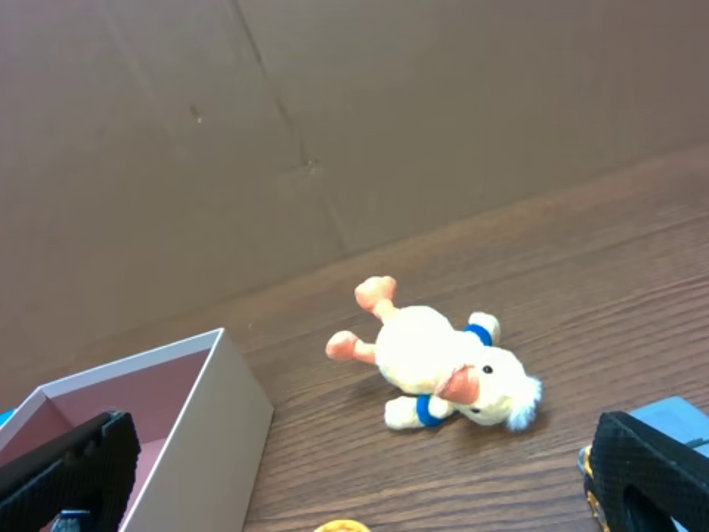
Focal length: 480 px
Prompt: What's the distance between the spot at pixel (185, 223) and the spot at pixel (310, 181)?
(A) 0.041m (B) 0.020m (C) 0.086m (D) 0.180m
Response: D

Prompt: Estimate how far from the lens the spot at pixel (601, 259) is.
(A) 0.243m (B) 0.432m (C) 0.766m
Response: B

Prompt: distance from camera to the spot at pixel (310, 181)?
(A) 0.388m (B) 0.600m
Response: B

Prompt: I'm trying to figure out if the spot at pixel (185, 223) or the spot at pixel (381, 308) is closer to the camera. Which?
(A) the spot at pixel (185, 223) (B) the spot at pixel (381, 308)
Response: B

